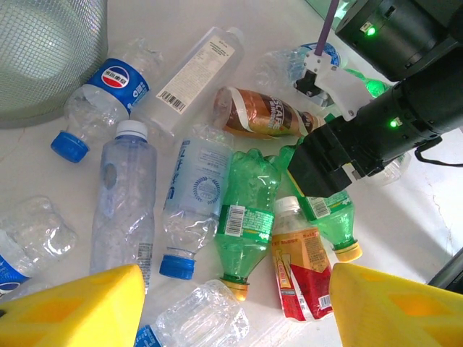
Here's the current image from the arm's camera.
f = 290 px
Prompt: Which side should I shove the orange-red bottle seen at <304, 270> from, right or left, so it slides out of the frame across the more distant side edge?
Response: Right

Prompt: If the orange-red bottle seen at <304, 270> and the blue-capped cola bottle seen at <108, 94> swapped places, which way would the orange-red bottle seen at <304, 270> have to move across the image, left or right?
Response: Left

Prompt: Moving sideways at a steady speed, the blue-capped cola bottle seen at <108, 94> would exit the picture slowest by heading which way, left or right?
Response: Right

